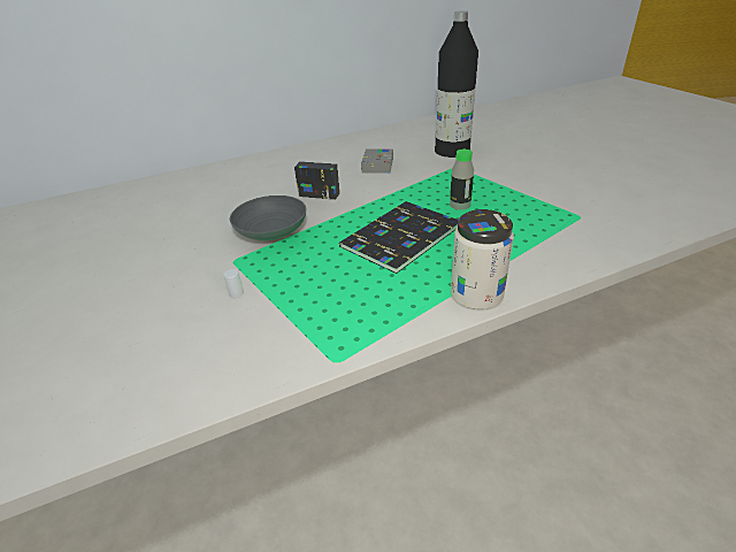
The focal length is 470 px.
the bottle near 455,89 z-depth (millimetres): 1064
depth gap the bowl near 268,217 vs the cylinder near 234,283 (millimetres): 215
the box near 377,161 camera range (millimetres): 1100
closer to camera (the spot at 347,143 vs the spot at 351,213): spot at 351,213
